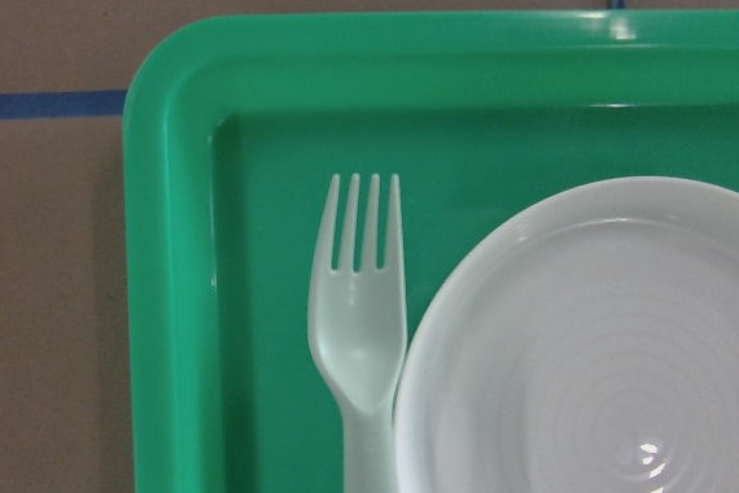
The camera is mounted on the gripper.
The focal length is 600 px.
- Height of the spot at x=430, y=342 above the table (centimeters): 2
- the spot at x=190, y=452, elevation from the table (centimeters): 2
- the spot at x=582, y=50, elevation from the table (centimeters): 3
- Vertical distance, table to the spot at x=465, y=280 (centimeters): 2
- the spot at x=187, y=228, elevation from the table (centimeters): 2
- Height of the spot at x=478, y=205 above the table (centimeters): 0
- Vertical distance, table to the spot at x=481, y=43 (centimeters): 3
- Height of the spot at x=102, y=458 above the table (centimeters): 0
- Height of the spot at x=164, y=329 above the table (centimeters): 3
